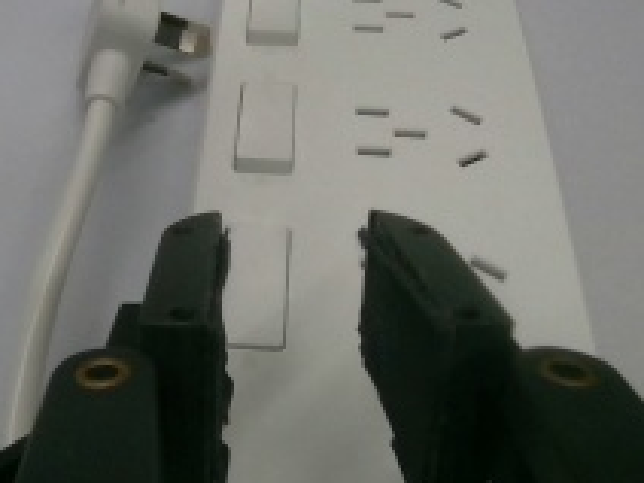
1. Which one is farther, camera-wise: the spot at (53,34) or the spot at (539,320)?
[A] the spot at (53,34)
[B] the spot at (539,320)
[A]
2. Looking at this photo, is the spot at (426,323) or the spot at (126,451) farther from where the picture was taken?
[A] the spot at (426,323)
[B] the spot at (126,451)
[A]
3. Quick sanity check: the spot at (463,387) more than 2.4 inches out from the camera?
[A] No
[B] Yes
[B]
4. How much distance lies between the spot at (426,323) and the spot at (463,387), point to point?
0.3 inches
